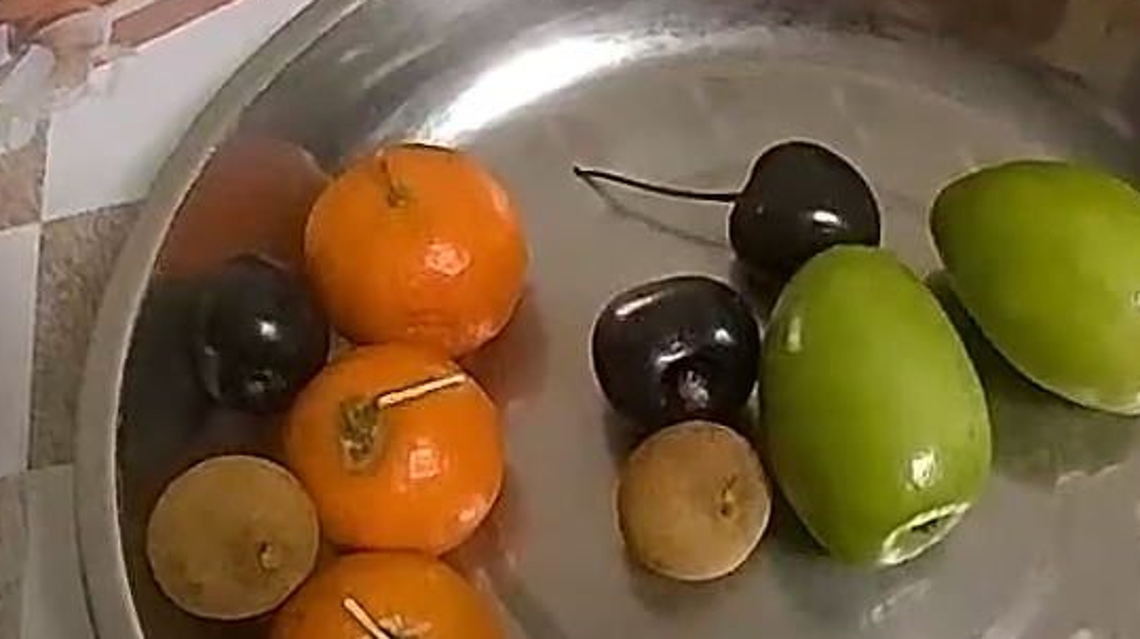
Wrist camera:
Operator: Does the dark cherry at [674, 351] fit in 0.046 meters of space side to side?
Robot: yes
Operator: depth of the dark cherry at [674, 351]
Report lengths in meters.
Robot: 0.215
